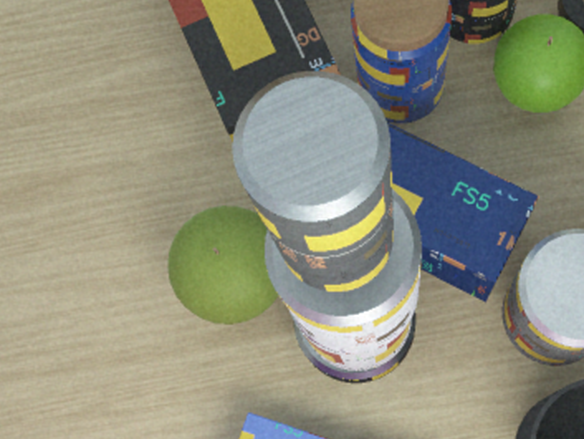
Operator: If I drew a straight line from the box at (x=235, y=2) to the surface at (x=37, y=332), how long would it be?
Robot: approx 28.4 cm
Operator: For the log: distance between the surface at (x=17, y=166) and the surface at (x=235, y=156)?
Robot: Best guess: 47.0 cm.
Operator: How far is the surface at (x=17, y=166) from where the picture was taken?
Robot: Approximately 75.4 cm.
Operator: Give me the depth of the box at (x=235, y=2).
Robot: 72.7 cm, roughly.
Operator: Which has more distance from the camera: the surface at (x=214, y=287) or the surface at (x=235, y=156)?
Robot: The surface at (x=214, y=287).
